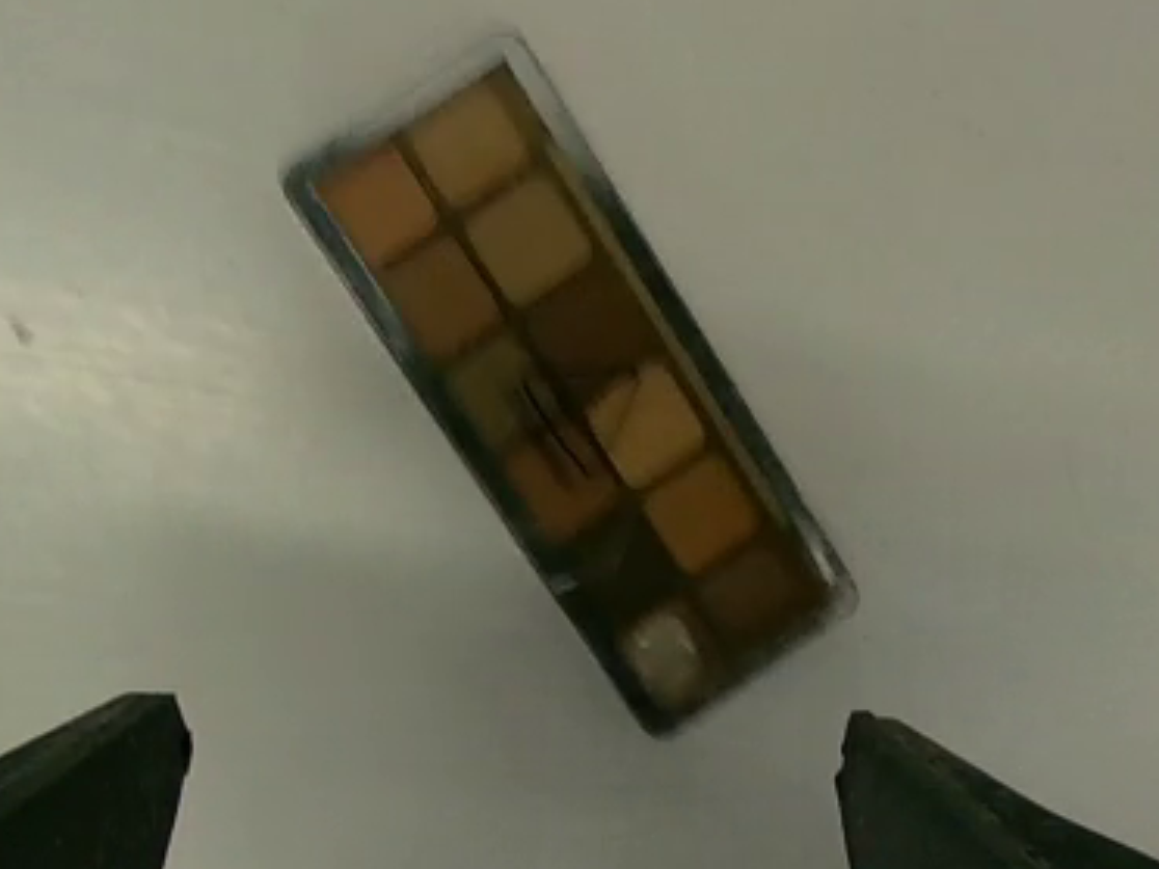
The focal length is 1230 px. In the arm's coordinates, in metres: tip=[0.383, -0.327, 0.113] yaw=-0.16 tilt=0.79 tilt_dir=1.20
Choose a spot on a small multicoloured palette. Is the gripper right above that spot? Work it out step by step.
Small multicoloured palette: at (465, 213)
Going straight down, the gripper lands at: (423, 624)
Error right in the picture: about 0.007 m
Error up in the picture: about 0.079 m
Picture right, in the arm's axes = (cos(yaw), sin(yaw)) = (cos(-0.16), sin(-0.16)) = (0.987, -0.159)
Picture up, in the arm's axes = (-sin(yaw), cos(yaw)) = (0.159, 0.987)
Move = error right * picture right + error up * picture up = 0.007 * (0.987, -0.159) + 0.079 * (0.159, 0.987) = (0.019, 0.077) m
New position = tip + move = (0.383, -0.327) + (0.019, 0.077) = (0.402, -0.250) m
Distance to move = sqrt(0.019^2 + 0.077^2) = 0.079 m
Lined up (within 0.02 m)? 0.079 >= 0.02, so no
